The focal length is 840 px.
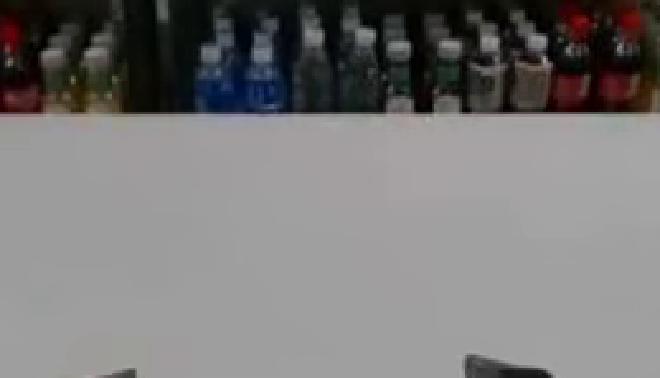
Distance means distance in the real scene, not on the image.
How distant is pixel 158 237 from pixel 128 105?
85.3 centimetres

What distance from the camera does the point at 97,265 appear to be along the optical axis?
42.7 cm

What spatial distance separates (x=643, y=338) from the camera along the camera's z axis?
380mm

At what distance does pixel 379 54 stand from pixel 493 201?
35.59 inches

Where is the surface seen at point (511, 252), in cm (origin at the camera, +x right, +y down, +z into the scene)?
(9.4, 3.3, 44.2)

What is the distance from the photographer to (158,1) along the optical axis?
1192 millimetres

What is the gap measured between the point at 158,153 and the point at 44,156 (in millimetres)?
74

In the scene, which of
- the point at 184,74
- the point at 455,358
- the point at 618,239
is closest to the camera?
the point at 455,358

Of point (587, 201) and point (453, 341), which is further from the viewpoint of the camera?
point (587, 201)

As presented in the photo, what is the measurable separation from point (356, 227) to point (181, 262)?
0.10 m

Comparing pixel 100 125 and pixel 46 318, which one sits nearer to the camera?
pixel 46 318

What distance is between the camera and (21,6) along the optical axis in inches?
56.40

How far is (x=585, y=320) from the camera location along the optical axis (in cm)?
39.2

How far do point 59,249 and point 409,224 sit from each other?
0.619 ft

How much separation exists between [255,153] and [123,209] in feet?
0.33

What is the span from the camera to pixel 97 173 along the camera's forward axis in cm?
51.2

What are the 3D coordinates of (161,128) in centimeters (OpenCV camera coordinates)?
(-11.5, -4.1, 56.8)

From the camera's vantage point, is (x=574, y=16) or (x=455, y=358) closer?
(x=455, y=358)

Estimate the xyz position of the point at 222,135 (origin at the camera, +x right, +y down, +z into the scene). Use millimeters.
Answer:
(-72, -35, 557)

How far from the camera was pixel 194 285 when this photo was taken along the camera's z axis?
41.3cm

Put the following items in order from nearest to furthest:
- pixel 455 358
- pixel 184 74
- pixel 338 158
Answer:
pixel 455 358 → pixel 338 158 → pixel 184 74

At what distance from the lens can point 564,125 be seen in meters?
0.58

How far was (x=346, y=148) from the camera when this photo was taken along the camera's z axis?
544 mm
